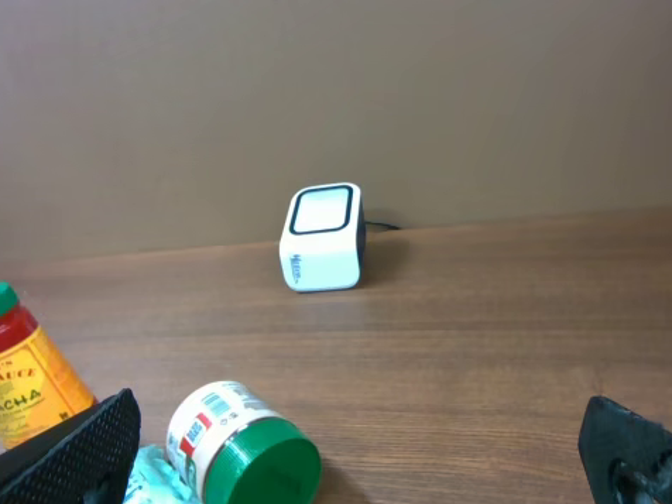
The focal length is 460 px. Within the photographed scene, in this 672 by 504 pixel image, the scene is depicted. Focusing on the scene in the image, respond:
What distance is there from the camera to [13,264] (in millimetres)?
836

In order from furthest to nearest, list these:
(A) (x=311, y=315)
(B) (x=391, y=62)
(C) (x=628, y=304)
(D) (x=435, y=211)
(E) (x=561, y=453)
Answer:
(D) (x=435, y=211), (B) (x=391, y=62), (A) (x=311, y=315), (C) (x=628, y=304), (E) (x=561, y=453)

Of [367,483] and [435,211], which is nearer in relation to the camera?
[367,483]

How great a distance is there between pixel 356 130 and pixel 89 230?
1.574 ft

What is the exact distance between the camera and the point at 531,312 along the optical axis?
40.8cm

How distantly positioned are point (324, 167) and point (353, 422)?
1.221ft

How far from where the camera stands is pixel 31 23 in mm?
621

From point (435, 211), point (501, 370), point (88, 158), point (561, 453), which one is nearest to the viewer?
point (561, 453)

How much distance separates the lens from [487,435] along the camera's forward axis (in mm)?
301

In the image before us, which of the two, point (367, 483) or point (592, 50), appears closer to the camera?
point (367, 483)

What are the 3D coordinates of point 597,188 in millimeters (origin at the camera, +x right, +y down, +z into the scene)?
(325, -79, 548)

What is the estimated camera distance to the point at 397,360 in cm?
38.9

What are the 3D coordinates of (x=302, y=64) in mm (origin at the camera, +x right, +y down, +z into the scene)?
(-40, -231, 564)

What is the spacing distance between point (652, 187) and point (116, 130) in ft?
2.35

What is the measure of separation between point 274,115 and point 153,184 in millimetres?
228

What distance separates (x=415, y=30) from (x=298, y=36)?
0.460 ft

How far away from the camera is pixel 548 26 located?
1.585 ft

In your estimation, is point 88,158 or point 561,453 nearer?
point 561,453

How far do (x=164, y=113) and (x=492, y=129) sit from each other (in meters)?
0.44

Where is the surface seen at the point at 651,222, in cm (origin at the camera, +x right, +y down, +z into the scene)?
(36.4, -3.4, 50.5)

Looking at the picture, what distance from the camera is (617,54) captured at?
0.48 meters

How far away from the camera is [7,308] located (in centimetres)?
29.5

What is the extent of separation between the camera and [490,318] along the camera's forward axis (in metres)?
0.41
